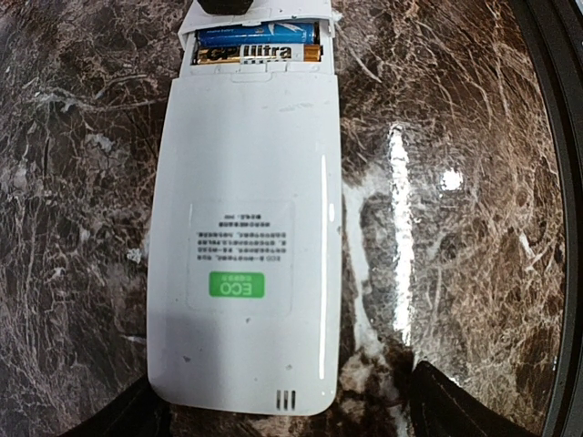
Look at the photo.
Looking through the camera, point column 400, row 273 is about 10 centimetres away.
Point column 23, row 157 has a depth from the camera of 11 centimetres.
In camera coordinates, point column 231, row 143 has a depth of 9 centimetres.
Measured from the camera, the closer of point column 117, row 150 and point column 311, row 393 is point column 311, row 393.
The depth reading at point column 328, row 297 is 8 centimetres.
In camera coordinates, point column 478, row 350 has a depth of 9 centimetres.
